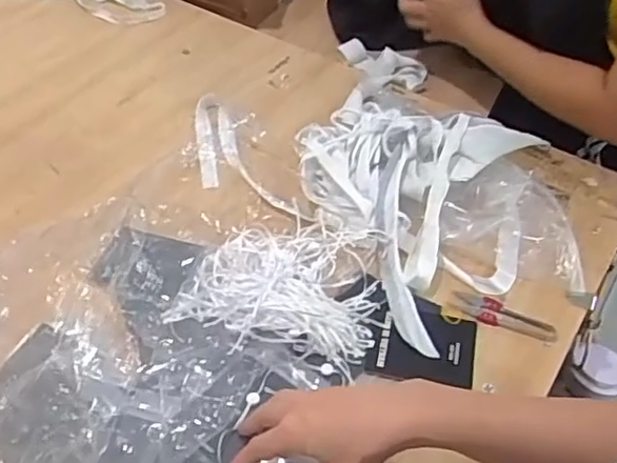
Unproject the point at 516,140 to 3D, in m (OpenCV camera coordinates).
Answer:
(0.232, -0.102, 0.727)

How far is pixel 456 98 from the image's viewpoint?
3.025 feet

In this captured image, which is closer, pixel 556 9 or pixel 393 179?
pixel 393 179

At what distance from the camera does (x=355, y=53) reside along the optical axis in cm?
97.0

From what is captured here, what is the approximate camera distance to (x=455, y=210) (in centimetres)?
67.1

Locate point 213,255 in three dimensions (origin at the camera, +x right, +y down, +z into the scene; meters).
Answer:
(-0.095, 0.024, 0.648)

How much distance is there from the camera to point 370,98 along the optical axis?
823mm

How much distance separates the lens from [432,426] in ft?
1.422

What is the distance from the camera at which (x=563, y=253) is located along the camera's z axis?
0.665 m

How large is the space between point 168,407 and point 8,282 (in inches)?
8.46

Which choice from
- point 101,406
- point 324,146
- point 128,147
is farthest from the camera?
point 128,147

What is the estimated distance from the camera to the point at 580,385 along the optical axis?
69.0cm

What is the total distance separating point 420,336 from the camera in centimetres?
61.5

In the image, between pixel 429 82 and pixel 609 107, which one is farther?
pixel 429 82

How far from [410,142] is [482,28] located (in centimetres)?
23.0

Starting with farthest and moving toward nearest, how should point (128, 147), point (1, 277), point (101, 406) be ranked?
point (128, 147), point (1, 277), point (101, 406)

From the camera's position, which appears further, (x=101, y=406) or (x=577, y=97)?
(x=577, y=97)

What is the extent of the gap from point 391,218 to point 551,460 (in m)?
0.310

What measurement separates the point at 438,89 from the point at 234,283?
1.527ft

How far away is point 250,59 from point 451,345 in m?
0.505

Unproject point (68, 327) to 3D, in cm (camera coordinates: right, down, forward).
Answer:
(-22.1, 8.9, 60.2)

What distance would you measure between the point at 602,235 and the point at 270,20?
615 millimetres

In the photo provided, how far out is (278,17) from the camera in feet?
3.408
